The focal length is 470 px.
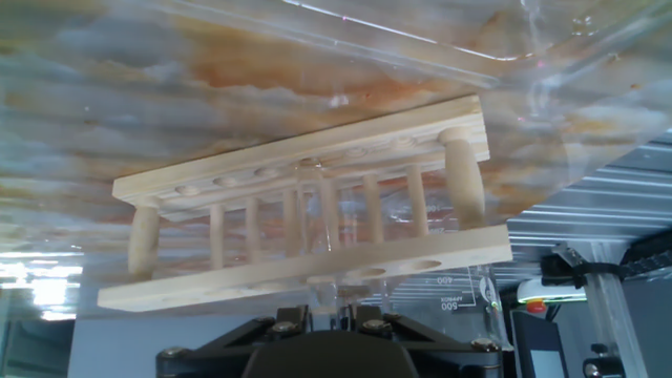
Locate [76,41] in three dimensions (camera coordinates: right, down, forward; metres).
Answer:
(-0.107, -0.058, 0.194)

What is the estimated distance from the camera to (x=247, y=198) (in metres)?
0.33

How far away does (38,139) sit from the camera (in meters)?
0.26

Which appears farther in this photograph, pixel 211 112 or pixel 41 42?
pixel 211 112

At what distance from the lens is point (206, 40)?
199 mm

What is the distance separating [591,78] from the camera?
0.809 ft

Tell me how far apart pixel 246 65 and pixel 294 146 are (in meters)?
0.07

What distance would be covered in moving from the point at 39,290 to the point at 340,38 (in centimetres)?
57.3

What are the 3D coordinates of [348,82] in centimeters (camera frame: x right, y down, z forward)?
(0.4, -5.1, 23.4)

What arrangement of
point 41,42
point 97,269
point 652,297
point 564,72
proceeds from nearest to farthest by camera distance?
point 41,42 → point 564,72 → point 97,269 → point 652,297

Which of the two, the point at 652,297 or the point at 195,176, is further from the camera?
the point at 652,297

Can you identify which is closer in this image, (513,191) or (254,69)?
(254,69)

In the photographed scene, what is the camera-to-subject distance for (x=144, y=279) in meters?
0.29

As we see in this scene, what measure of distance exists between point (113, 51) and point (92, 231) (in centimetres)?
25.7

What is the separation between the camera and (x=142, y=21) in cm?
18.7

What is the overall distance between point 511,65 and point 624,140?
0.457 feet

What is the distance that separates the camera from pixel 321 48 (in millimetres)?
209

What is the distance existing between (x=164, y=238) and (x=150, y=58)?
27.1 centimetres

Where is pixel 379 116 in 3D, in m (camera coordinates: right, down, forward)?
(0.023, -0.038, 0.265)

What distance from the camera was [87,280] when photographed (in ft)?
1.88

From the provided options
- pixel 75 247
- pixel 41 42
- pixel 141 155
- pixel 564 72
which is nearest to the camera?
pixel 41 42

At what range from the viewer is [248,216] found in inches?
12.90

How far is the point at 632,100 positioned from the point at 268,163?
212 mm
